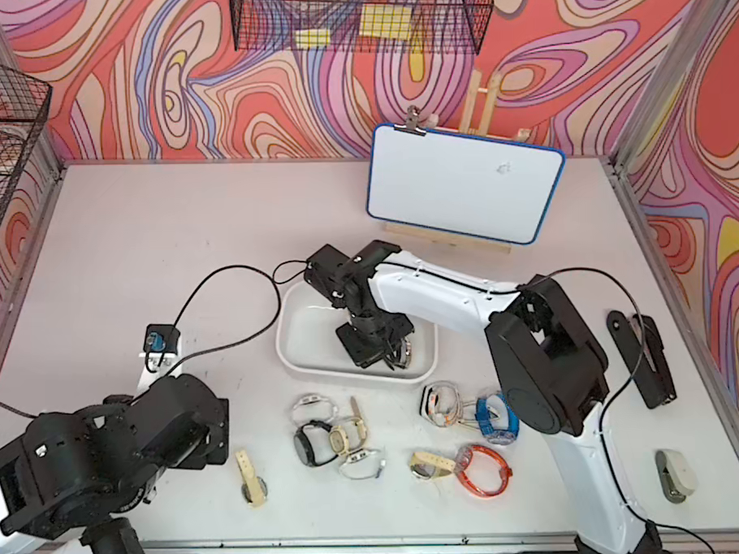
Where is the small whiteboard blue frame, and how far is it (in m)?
(404, 170), 1.010 m
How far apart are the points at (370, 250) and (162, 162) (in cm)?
65.2
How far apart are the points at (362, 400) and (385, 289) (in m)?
0.287
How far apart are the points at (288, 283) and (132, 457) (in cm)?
47.3
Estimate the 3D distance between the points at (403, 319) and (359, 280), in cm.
18.9
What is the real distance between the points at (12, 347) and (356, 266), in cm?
60.9
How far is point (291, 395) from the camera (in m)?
0.913
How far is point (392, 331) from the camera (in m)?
0.855
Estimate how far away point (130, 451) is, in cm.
49.9
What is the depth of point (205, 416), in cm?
51.1
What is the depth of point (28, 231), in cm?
117.7
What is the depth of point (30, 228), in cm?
118.1
